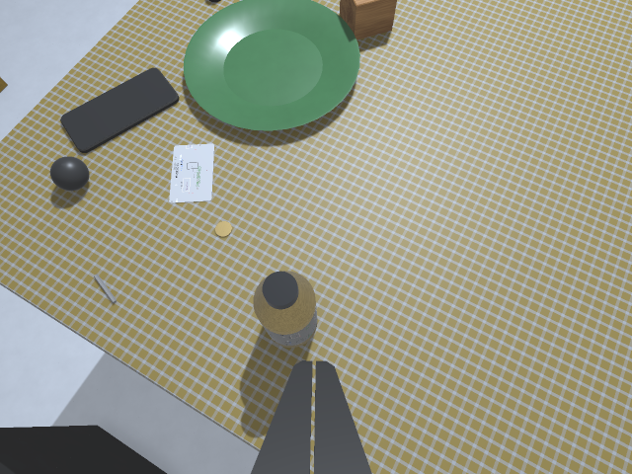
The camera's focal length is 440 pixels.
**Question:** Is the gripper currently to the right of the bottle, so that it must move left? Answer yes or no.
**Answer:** yes

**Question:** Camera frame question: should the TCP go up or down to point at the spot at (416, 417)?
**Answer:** down

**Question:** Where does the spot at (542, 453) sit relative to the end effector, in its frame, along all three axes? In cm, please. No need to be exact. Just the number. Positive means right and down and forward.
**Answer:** 22, 34, 19

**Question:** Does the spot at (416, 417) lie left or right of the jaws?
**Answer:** right

